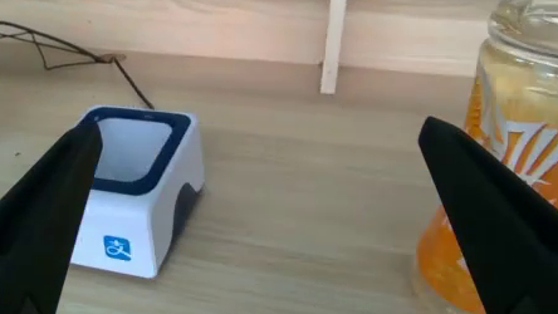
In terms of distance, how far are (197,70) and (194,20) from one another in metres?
0.085

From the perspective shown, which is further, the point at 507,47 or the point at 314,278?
the point at 314,278

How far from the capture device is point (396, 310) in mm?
256

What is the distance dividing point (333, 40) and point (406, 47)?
0.389 ft

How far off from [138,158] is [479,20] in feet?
1.429

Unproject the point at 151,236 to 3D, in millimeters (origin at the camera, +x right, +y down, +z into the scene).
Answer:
(-77, 48, 239)

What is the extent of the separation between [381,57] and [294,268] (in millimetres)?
356

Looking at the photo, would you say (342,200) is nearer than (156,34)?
Yes

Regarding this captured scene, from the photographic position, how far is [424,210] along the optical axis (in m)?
0.332

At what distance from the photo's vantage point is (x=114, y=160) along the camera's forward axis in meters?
0.258

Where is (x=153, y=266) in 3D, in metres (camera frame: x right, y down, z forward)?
(-0.078, 0.069, 0.250)

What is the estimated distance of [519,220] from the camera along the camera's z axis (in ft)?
0.295

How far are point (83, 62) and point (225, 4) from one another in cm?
22.6

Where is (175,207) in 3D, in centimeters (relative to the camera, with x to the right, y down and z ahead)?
(-7.0, 3.5, 27.1)

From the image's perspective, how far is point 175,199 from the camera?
26.9 centimetres

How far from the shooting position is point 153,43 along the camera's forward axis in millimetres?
610

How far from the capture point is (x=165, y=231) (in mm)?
257

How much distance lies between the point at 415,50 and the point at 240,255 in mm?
377

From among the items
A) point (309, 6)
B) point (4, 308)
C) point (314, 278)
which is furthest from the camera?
point (309, 6)

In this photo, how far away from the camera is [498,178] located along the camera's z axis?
0.335ft

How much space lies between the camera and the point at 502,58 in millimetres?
180

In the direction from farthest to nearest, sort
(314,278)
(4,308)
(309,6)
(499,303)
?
(309,6), (314,278), (499,303), (4,308)
